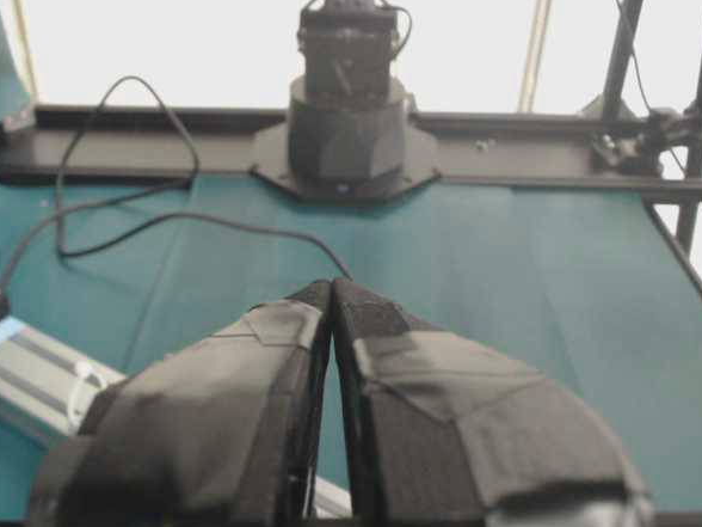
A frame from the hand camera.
<question>What depth does the camera see the surface at [92, 250] at?
1) 0.68 meters
2) 0.39 meters</question>
<answer>1</answer>
<question>From this vantage point, how far off is the surface at [321, 492]?
1) 0.44 meters
2) 0.20 meters</question>
<answer>1</answer>
<question>So how far away from us is the surface at [512, 4] in this picture?
1) 1.36 meters
2) 0.93 meters</question>
<answer>1</answer>
